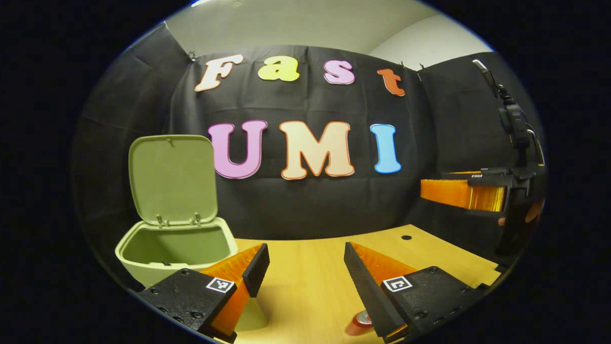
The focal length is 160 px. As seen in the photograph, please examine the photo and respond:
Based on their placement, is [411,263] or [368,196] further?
[368,196]

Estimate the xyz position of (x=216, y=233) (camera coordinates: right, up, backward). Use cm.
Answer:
(-19.4, -15.1, -28.1)

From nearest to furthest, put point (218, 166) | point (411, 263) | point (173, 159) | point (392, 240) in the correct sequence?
point (173, 159) → point (411, 263) → point (392, 240) → point (218, 166)

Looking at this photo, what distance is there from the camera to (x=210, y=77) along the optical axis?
2.133ft

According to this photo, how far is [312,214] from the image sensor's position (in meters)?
0.715

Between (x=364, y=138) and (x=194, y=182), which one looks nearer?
(x=194, y=182)

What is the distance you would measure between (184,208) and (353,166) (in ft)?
2.247

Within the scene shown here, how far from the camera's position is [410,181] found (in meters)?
0.680

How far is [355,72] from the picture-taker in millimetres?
738

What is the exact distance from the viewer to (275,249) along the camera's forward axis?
1.787 ft

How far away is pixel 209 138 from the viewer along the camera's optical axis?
0.663 meters

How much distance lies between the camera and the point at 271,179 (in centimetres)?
69.8

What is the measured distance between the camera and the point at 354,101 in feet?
2.425

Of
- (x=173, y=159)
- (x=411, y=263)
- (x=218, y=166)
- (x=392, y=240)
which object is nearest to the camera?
(x=173, y=159)

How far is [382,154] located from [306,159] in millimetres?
378

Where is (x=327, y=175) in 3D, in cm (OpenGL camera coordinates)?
(10.2, -2.0, -71.8)

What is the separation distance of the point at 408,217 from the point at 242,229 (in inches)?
33.20

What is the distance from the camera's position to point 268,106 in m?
0.695

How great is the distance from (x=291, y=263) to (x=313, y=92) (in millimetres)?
857

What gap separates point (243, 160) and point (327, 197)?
432mm

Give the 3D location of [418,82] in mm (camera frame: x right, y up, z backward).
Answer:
(775, 700, -718)

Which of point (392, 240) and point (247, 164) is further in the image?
point (247, 164)

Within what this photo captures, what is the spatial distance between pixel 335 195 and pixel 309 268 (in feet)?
1.284
